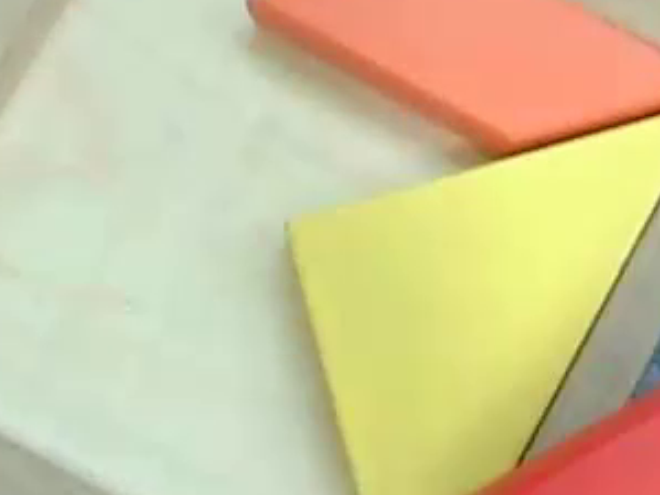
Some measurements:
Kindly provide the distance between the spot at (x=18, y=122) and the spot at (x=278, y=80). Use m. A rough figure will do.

0.05

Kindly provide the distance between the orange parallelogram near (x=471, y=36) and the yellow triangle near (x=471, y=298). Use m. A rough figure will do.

0.05

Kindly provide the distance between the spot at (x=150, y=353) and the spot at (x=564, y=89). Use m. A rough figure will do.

0.09

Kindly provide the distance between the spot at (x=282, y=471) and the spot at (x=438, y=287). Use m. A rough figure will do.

0.04

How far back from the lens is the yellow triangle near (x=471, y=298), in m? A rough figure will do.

0.17

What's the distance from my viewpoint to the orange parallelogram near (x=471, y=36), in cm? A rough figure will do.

19

